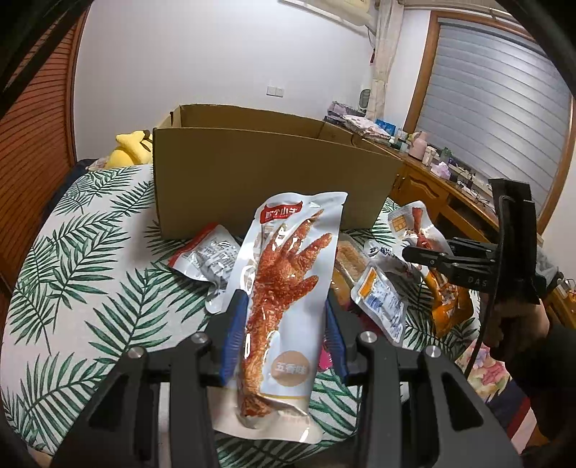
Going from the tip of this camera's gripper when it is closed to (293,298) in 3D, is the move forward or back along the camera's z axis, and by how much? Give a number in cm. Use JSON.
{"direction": "back", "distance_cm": 2.0}

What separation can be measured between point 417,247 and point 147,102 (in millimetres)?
2072

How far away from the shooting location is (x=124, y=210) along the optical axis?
0.24 m

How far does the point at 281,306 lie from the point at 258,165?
0.464ft

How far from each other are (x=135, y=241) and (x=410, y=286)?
0.34 metres

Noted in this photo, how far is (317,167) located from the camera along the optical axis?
22.5cm

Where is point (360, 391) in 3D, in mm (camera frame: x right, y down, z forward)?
(58, 117, 134)

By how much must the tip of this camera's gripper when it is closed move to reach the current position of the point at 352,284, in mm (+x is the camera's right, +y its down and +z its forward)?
(64, 9, 69)

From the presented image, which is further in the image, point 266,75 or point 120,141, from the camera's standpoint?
point 266,75

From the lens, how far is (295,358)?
3.60 inches

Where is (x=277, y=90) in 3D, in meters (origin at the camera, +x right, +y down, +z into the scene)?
(-0.076, -1.402, 1.740)

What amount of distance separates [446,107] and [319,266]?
209.6 centimetres

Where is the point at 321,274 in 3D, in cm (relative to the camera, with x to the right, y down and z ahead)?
(1.9, 1.9, 11.7)

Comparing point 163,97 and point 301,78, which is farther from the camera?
point 301,78

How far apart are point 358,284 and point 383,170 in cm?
16.6

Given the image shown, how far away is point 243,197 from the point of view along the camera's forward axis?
0.22 meters

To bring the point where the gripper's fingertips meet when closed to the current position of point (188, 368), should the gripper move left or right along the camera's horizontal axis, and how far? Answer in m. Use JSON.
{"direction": "left", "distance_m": 0.031}

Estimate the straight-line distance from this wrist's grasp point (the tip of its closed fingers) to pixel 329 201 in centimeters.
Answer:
6.9

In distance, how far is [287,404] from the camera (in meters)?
0.08

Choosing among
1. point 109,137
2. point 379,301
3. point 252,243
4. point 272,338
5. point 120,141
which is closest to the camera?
point 272,338

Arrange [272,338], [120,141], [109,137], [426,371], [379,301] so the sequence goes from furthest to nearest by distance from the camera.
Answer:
[109,137] → [120,141] → [379,301] → [272,338] → [426,371]

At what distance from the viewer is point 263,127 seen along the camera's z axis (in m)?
0.39

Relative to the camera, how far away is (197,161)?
0.18 m

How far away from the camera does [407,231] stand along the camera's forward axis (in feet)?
0.78

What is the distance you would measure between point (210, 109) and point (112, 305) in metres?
0.35

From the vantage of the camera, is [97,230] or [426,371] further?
[97,230]

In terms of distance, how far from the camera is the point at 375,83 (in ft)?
5.32
